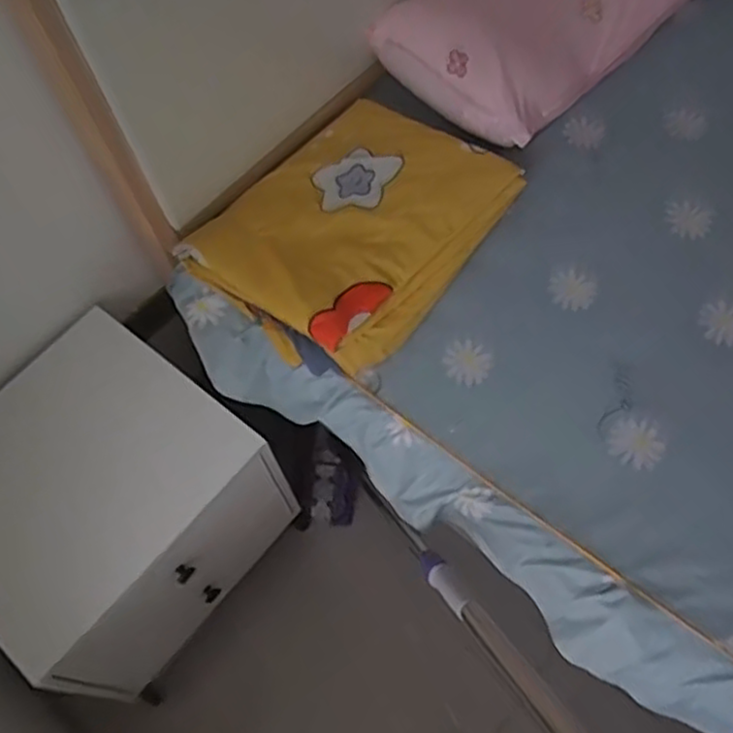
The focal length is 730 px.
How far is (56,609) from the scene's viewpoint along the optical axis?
1.019 m

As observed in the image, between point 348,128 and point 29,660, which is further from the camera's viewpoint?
point 348,128

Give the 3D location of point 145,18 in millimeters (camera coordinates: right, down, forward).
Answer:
(-325, -513, 1071)

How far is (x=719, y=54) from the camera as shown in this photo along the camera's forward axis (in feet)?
4.234

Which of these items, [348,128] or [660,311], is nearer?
[660,311]

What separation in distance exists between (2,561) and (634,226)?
105.3cm

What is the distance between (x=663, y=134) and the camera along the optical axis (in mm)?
1238

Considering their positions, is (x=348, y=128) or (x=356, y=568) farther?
(x=356, y=568)

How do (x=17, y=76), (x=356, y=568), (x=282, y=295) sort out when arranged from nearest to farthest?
1. (x=282, y=295)
2. (x=17, y=76)
3. (x=356, y=568)

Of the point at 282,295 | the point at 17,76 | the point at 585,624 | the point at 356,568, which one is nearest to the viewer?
the point at 585,624

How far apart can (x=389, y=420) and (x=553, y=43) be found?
2.180ft

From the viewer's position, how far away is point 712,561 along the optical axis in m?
0.880

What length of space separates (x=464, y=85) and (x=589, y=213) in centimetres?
28.0

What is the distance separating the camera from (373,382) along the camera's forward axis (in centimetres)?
102.3

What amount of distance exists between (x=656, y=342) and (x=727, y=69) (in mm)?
608

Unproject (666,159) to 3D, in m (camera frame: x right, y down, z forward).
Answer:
(0.492, -0.339, 1.189)

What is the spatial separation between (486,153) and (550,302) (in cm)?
25.6

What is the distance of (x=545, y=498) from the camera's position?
3.042 ft

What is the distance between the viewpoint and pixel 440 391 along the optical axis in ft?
3.355

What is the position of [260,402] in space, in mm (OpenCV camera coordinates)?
(-161, 55, 1102)

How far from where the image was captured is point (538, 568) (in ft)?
2.964

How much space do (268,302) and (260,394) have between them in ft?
0.506

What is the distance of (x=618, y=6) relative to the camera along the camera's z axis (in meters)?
1.218
